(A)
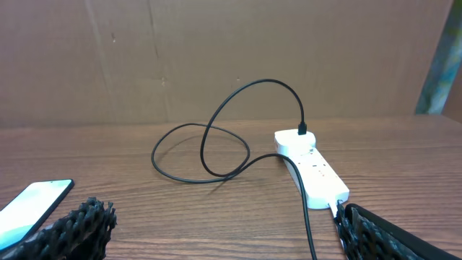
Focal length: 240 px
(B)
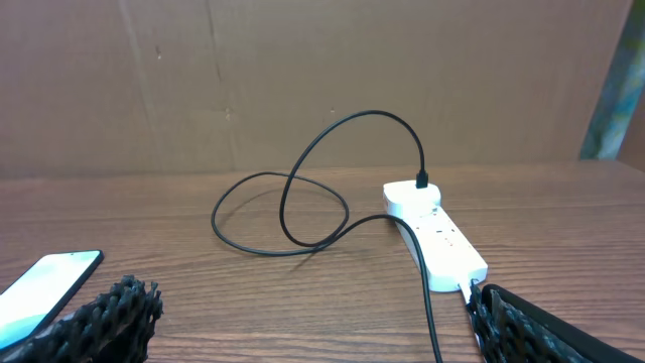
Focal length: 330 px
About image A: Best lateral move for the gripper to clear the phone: right.
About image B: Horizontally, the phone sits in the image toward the left.
